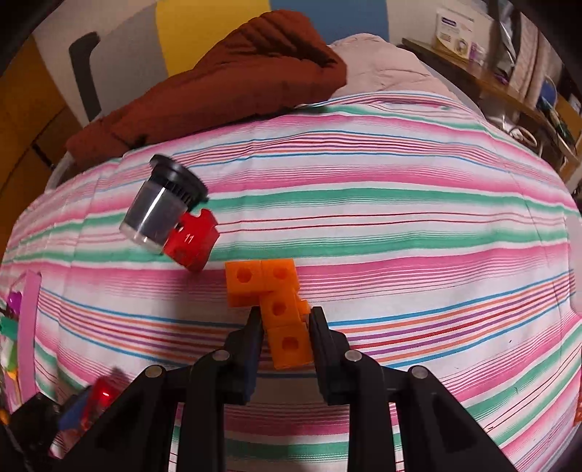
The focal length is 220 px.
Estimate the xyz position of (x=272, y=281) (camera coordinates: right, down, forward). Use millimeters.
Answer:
(-7, 15, 118)

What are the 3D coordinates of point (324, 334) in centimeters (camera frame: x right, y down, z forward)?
(1.7, 3.5, 9.2)

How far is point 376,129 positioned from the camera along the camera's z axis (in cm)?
20.1

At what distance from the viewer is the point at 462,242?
5.48 inches

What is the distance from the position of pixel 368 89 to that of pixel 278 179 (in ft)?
0.809

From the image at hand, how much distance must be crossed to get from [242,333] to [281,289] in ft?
0.106

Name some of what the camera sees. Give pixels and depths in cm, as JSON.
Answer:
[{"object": "red block", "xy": [193, 241], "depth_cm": 14.9}, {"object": "black-capped jar", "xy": [160, 207], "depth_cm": 14.0}]

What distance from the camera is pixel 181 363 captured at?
12.4cm

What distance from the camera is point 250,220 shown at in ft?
0.549

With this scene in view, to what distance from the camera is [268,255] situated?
15.4 centimetres

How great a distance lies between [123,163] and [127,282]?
0.198 m

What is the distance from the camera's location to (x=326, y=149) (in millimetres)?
192

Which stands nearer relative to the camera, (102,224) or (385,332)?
(385,332)

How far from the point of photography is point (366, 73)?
28.5 centimetres

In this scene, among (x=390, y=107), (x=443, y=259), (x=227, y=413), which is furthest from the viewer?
(x=390, y=107)

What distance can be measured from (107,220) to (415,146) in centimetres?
34.5

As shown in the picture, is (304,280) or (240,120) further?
(240,120)

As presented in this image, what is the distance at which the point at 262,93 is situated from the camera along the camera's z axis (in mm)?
185
